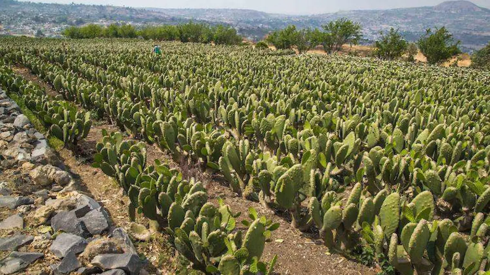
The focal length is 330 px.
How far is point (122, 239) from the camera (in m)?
2.92
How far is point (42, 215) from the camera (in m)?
3.20
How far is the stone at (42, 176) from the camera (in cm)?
394.7
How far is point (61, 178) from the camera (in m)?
3.99
